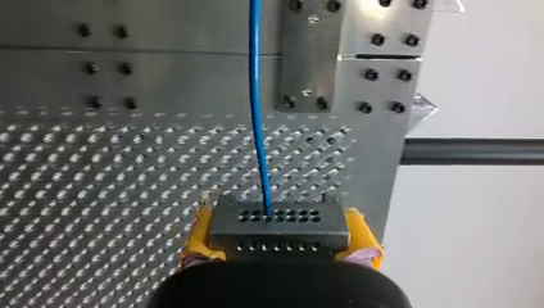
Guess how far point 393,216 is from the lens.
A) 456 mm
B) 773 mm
A) 456 mm
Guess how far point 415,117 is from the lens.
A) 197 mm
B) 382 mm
B) 382 mm
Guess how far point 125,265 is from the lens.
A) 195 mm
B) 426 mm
B) 426 mm
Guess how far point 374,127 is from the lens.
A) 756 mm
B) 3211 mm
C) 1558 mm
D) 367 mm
D) 367 mm
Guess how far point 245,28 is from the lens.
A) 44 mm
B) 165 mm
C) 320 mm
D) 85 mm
C) 320 mm
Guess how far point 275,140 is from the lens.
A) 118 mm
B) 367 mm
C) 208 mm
B) 367 mm
